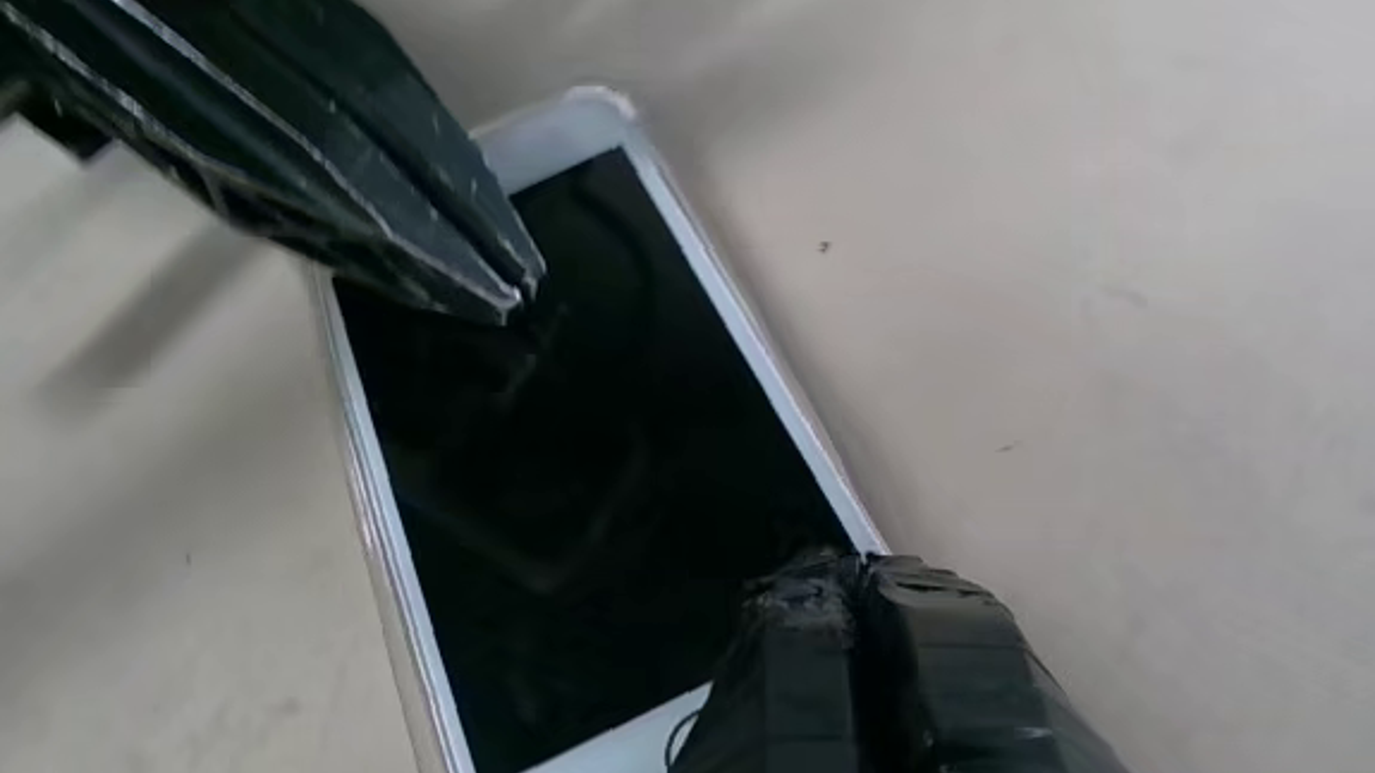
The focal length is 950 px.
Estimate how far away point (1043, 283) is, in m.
0.128
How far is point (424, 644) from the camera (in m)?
0.117
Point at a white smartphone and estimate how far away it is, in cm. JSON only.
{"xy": [539, 611], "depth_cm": 11.4}
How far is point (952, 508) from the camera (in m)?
0.116
